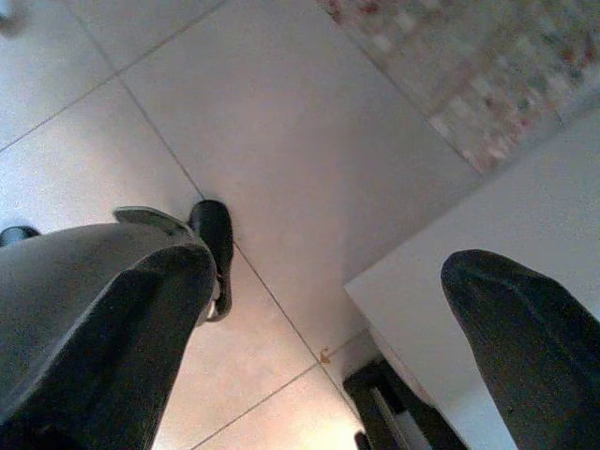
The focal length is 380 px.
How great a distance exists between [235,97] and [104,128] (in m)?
0.213

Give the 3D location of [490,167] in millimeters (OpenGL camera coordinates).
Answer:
(320, 93, -637)

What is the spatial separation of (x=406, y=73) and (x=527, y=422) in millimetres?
629

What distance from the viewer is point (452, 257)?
10.0 centimetres

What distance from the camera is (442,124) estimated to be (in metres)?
0.629

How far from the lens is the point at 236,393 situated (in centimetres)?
63.5

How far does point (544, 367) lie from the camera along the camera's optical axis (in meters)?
0.066

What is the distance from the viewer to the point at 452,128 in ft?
2.069

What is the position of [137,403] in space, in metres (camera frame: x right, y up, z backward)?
(-0.029, -0.032, -0.066)

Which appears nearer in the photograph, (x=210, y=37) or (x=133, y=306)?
(x=133, y=306)

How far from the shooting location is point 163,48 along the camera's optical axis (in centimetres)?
59.3

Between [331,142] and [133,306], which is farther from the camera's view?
[331,142]

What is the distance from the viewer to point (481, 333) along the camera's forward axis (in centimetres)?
8.7

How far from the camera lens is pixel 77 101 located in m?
0.590

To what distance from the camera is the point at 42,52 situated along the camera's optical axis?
22.90 inches

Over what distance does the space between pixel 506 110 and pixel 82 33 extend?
69.7 cm

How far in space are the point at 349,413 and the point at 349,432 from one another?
34 mm

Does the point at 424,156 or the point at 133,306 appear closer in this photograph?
the point at 133,306

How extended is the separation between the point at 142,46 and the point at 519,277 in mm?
660

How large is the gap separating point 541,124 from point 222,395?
706 mm

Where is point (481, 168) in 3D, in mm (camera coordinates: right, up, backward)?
(303, 91, -636)
